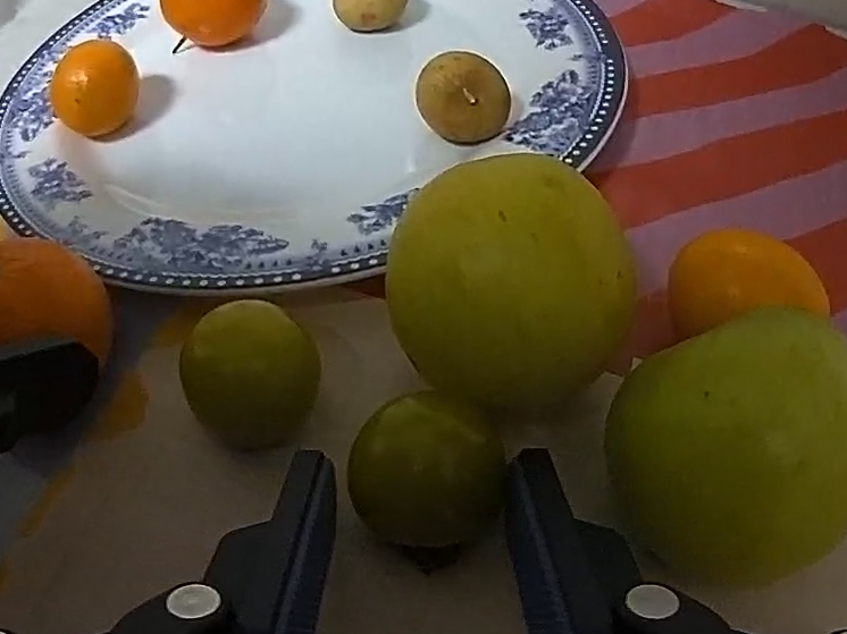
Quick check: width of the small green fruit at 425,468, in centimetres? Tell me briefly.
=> The true width of the small green fruit at 425,468 is 2.8 centimetres.
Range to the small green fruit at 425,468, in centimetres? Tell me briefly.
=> In this image, the depth of the small green fruit at 425,468 is roughly 11.1 centimetres.
